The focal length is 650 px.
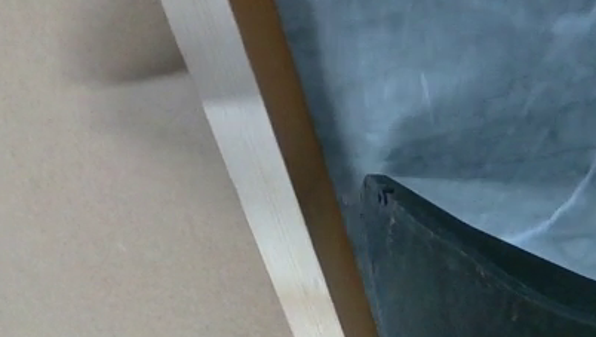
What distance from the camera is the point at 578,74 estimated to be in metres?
0.134

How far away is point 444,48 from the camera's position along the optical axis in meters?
0.137

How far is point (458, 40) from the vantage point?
0.444 feet

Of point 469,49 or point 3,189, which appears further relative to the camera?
point 3,189

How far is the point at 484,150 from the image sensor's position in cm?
15.1

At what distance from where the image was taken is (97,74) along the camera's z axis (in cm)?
15.8

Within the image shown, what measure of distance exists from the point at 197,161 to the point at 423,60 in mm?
63

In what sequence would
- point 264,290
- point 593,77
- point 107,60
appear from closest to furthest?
point 593,77
point 107,60
point 264,290

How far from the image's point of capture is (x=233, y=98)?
0.461ft

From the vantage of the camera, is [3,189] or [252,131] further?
[3,189]

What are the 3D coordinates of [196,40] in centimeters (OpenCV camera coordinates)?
(-2.2, -2.7, 13.4)

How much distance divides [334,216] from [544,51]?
0.211 feet

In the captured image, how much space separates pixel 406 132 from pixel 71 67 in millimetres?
85

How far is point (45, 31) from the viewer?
15.4 centimetres

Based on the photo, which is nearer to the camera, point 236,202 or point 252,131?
point 252,131

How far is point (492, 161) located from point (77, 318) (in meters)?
0.160

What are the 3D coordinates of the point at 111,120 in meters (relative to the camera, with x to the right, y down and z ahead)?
(-0.050, -0.013, 0.167)

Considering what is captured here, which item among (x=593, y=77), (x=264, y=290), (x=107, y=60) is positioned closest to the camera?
(x=593, y=77)

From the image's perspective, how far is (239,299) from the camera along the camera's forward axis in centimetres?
19.9

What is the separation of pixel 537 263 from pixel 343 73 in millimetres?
64

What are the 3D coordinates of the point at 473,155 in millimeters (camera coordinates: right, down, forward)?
(39, -3, 152)

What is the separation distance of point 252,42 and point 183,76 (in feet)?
0.084

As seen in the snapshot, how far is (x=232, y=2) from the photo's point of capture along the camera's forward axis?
0.127m
